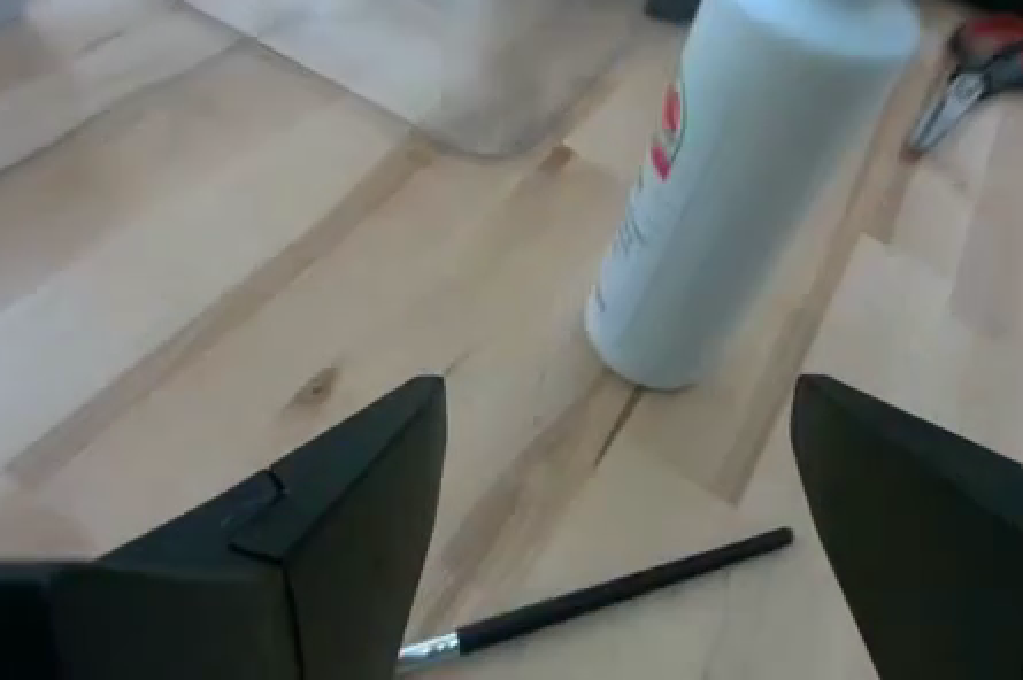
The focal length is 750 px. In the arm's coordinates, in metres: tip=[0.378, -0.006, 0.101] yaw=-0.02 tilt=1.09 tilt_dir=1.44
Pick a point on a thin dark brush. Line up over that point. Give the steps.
Thin dark brush: pixel (598, 600)
Where the gripper would land: (509, 623)
Offset right in the image: about 0.024 m
Offset up in the image: about 0.007 m
Image right, in the arm's axes = (cos(yaw), sin(yaw)) = (cos(-0.02), sin(-0.02)) = (1.000, -0.020)
Image up, in the arm's axes = (-sin(yaw), cos(yaw)) = (0.020, 1.000)
Move = offset right * image right + offset up * image up = 0.024 * (1.000, -0.020) + 0.007 * (0.020, 1.000) = (0.024, 0.007) m
Goal = tip + move = (0.378, -0.006) + (0.024, 0.007) = (0.402, 0.001) m
Length of the move = sqrt(0.024^2 + 0.007^2) = 0.025 m
Lined up before moving (within 0.02 m)? 0.025 >= 0.02, so no
